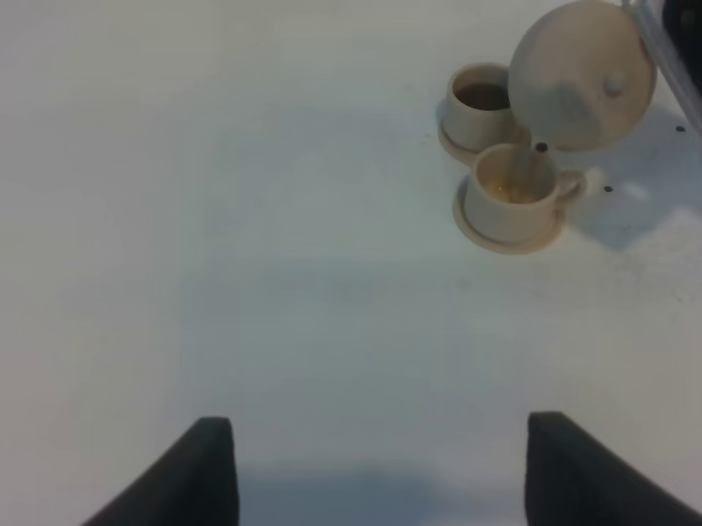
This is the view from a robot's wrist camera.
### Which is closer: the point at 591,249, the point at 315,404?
point at 315,404

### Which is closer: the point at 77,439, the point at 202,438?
point at 202,438

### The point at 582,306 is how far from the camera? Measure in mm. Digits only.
381

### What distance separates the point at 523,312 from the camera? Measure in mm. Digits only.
379

